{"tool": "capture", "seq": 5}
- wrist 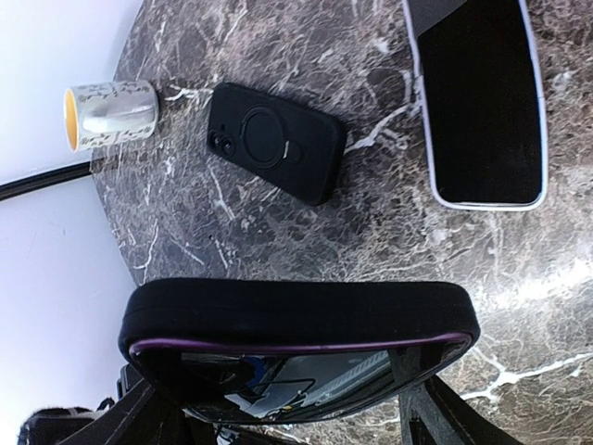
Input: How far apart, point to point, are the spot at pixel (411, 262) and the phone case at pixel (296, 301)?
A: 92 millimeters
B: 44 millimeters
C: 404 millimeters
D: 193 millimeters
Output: D
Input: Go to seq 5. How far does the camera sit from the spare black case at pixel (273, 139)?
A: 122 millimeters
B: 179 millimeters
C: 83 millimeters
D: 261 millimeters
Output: D
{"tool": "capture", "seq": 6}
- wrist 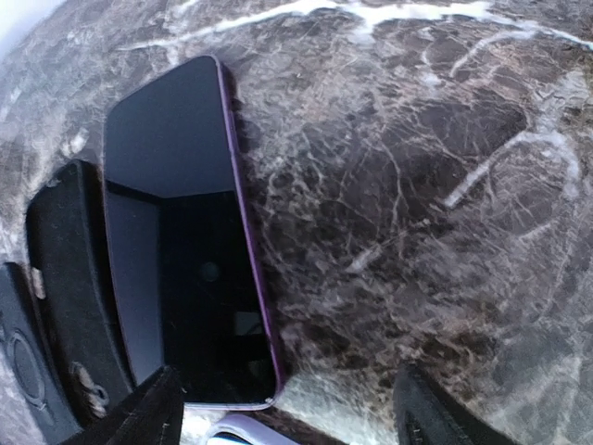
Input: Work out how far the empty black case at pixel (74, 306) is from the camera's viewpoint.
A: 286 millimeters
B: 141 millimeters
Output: B
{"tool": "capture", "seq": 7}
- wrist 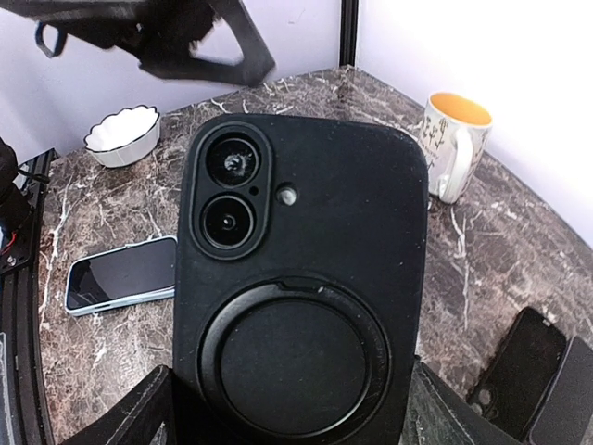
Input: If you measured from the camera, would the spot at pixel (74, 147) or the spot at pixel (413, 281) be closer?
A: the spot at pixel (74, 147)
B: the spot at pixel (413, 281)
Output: B
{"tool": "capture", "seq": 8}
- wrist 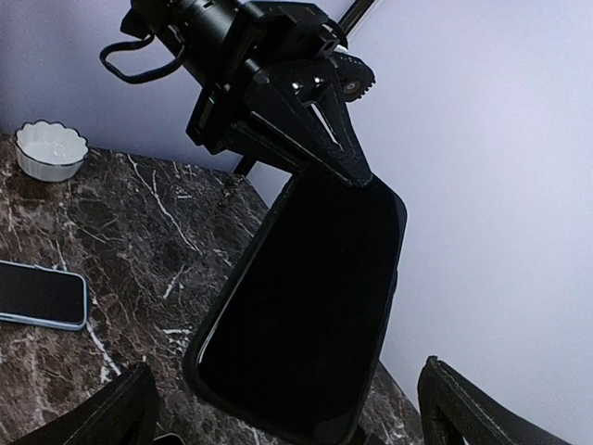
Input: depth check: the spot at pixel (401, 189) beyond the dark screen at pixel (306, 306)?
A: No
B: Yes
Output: B
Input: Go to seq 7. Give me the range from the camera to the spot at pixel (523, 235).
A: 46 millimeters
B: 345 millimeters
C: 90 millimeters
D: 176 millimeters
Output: B
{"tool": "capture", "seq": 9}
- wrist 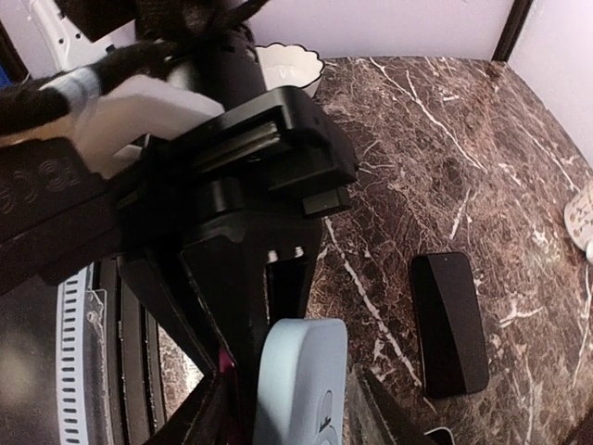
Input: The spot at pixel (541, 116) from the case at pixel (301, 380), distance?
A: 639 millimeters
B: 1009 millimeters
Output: A
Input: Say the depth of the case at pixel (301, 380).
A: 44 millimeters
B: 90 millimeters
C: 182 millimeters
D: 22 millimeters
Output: B
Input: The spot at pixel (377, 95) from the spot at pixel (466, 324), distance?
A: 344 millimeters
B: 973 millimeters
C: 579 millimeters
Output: A
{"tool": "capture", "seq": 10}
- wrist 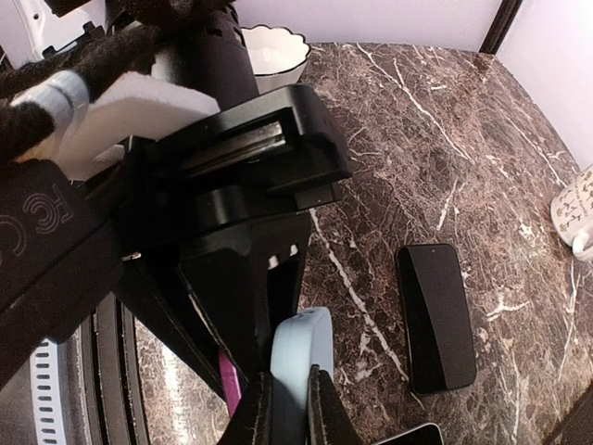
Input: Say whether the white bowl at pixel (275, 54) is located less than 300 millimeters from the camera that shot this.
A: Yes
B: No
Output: B
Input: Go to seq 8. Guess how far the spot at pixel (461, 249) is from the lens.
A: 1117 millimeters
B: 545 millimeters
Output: B
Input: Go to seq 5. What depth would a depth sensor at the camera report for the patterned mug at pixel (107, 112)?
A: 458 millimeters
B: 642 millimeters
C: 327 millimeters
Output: C
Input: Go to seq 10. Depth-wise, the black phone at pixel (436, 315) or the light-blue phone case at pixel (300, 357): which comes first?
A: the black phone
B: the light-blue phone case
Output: B
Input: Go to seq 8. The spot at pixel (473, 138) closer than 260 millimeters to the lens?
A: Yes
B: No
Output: B
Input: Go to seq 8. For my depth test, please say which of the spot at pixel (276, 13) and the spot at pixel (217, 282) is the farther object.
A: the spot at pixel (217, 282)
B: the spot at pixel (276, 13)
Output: A
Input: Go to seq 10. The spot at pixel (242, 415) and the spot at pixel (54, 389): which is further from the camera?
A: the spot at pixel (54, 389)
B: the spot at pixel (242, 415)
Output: A
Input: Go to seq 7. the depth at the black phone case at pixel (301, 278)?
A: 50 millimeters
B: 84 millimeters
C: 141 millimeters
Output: B
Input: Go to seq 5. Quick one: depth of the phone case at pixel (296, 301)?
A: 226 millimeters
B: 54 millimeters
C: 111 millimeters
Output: B
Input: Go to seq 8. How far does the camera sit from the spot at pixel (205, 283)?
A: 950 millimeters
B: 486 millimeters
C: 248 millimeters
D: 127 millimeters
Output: B
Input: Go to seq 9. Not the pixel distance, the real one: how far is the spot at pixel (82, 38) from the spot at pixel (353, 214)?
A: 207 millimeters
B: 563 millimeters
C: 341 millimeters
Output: C
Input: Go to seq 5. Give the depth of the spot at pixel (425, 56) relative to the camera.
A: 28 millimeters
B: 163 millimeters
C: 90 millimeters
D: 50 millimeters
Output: B
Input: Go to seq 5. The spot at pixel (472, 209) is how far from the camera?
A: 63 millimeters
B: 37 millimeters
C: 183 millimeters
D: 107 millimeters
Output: C
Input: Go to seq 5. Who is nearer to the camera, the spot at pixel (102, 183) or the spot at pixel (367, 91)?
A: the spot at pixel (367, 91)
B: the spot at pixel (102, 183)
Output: A
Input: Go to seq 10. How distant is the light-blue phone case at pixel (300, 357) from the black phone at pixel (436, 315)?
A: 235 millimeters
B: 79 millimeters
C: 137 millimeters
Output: A
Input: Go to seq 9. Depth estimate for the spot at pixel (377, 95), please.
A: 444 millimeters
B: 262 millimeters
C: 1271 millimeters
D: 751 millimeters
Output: A
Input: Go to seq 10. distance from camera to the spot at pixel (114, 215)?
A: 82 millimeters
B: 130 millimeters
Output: A
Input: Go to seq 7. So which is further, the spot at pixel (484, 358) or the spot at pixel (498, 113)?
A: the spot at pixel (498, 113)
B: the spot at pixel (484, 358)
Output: A
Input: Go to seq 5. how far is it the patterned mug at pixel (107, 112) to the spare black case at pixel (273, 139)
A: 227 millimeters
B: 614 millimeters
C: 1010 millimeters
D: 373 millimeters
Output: A
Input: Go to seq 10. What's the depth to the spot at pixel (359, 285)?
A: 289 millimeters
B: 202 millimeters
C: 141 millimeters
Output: A
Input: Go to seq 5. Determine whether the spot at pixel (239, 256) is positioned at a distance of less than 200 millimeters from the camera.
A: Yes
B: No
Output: B
